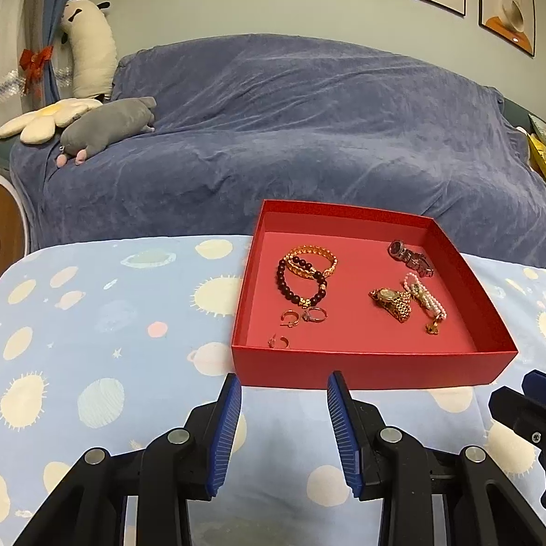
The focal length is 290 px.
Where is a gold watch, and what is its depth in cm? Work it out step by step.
Position in the image: (391, 298)
Endpoints: (379, 288), (411, 312)
Size in pixels = √((411 − 379)² + (312 − 288)²) = 40 px
Actual size ≈ 4.2 cm
Depth = focal length × actual size ÷ size in pixels = 290 × 4.2 ÷ 40 = 30.4 cm
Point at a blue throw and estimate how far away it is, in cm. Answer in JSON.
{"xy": [307, 138], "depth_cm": 82.0}
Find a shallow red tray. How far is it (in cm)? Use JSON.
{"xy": [358, 368], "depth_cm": 19.8}
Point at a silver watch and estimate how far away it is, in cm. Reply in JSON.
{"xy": [412, 259], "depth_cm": 34.1}
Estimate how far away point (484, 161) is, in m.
0.882
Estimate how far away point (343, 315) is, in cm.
28.2
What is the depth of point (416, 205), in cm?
75.8
